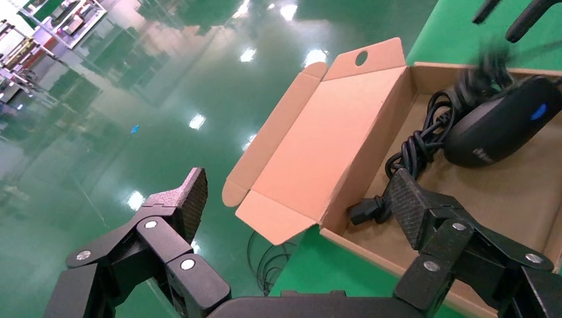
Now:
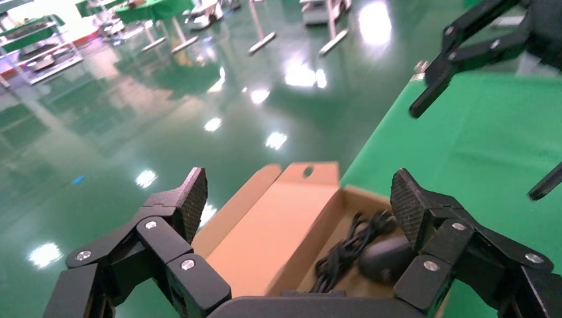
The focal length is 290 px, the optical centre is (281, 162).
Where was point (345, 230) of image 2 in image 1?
[420, 119]
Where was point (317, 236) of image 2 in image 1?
[384, 130]
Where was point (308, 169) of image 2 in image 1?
[362, 54]
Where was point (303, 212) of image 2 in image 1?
[364, 105]
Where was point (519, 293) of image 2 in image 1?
on the gripper
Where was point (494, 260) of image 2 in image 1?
on the gripper
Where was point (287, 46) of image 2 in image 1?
out of view
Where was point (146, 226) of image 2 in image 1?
on the gripper
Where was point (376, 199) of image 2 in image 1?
[461, 69]
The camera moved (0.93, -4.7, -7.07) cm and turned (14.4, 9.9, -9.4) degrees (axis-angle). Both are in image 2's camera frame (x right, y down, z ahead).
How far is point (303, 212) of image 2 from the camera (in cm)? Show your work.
Match in image 1: (364, 105)
Lens distortion: small
Corrected for the turn = (364, 105) rotated by (-14.4, -9.9, 9.4) degrees = (313, 189)
Shift in y = 189 − 212 = -23 px
Pixels from centre = 189 − 162 = 27 px
Depth = (focal length × move down − pixels from centre × move ahead) ÷ shift = (290 × (-4.7) − 27 × (-7.07)) ÷ (-23) = (-1363 − (-190.89)) ÷ (-23) = -1172.11 ÷ (-23) = 51.0 cm
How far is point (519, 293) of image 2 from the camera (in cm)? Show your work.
Match in image 1: it moves with the camera, so can't triangulate
Depth by eye ≈ 8.6 cm
